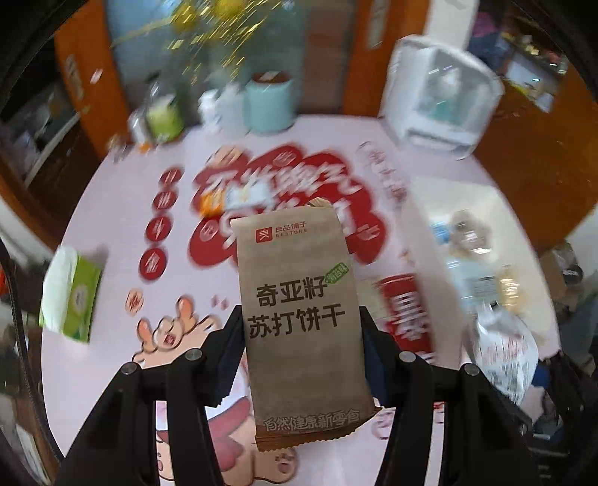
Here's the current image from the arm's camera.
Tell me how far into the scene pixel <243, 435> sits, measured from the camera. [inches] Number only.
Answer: 8.1
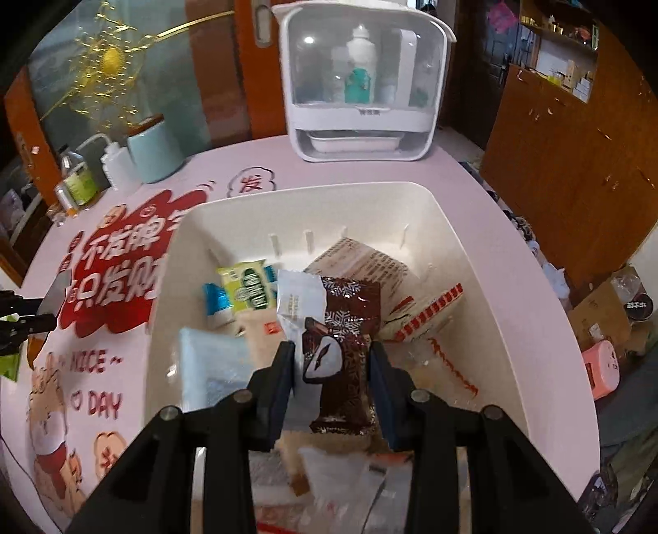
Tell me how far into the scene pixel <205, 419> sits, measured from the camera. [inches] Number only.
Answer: 2.6
